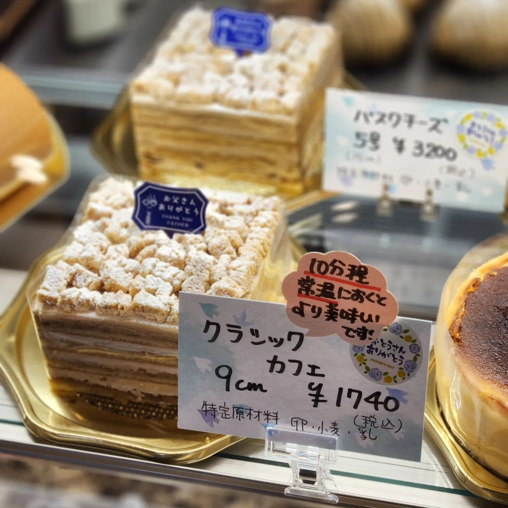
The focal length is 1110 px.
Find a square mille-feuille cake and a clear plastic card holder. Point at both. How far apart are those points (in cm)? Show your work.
Square mille-feuille cake: pixel (143, 291), depth: about 45.4 cm
Clear plastic card holder: pixel (305, 461), depth: about 42.7 cm
Difference across the image: about 9.2 cm
Depth difference = 45.4 - 42.7 = 2.7 cm
Distance = sqrt(difference across the image^2 + depth difference^2) = sqrt(9.2^2 + 2.7^2) = 9.6 cm
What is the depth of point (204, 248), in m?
0.475
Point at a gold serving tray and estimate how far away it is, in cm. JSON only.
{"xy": [126, 158], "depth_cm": 62.2}
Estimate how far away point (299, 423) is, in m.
0.423
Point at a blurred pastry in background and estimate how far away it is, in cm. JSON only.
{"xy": [236, 105], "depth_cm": 57.3}
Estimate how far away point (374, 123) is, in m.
0.532
